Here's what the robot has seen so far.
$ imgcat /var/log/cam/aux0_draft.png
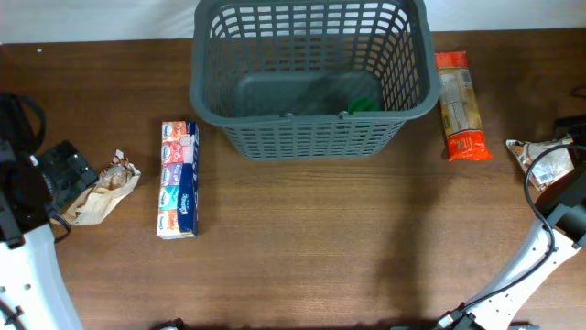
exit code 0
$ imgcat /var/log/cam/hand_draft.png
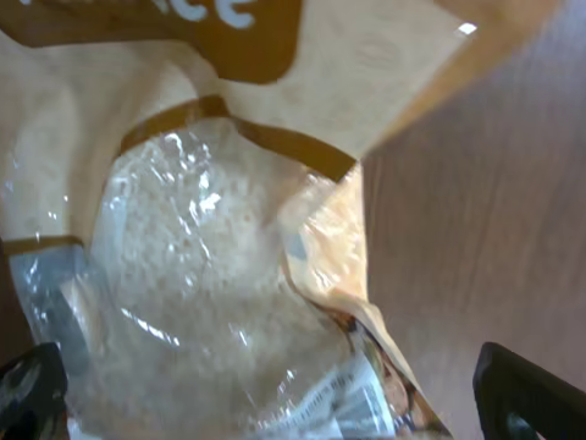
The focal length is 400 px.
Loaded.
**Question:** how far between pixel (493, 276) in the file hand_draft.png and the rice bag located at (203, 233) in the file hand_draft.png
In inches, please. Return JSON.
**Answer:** {"answer_in": 4.8}

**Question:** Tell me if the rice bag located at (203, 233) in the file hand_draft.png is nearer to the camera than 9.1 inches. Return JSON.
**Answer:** {"answer": true}

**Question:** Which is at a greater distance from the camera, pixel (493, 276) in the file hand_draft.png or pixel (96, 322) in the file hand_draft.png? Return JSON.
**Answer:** {"answer": "pixel (493, 276) in the file hand_draft.png"}

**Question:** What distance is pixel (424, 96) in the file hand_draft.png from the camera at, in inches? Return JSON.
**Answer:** {"answer_in": 3.1}

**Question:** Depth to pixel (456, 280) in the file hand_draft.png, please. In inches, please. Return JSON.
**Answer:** {"answer_in": 6.4}

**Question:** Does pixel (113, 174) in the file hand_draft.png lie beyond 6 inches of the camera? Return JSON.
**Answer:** {"answer": false}

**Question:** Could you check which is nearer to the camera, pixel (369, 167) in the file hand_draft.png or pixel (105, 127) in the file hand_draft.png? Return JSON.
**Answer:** {"answer": "pixel (105, 127) in the file hand_draft.png"}

